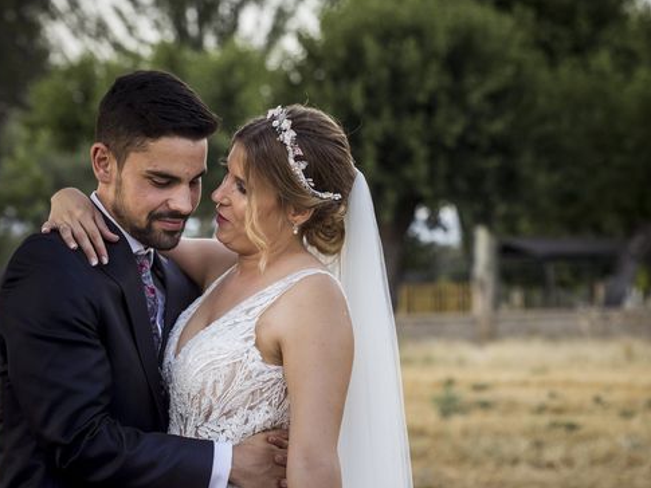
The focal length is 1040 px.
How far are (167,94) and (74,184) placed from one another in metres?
25.5

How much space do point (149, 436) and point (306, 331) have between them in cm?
53

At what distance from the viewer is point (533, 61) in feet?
96.3

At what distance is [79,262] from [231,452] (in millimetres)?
714

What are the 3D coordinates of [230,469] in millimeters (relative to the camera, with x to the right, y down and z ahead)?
(-281, 667, 3038)

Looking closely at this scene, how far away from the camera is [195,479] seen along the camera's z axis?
116 inches

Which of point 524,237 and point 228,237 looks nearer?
point 228,237

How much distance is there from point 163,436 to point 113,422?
16 cm

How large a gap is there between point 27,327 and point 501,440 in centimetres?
760

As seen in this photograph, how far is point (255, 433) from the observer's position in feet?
10.3

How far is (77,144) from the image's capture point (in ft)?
101

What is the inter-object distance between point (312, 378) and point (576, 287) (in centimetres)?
4466

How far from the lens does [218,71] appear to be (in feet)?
89.6

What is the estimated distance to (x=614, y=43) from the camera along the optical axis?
117 ft

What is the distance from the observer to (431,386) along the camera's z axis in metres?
14.7

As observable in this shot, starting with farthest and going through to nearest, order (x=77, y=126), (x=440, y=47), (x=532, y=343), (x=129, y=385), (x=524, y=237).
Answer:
(x=524, y=237)
(x=77, y=126)
(x=440, y=47)
(x=532, y=343)
(x=129, y=385)

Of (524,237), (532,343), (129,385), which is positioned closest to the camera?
(129,385)

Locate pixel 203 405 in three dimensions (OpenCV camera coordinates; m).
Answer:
(-0.38, 0.50, 3.19)

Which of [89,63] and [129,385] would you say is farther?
[89,63]

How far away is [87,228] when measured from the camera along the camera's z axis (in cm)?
312

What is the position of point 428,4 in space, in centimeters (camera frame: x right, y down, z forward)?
(261, -606, 2649)

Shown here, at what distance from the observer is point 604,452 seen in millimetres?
9217
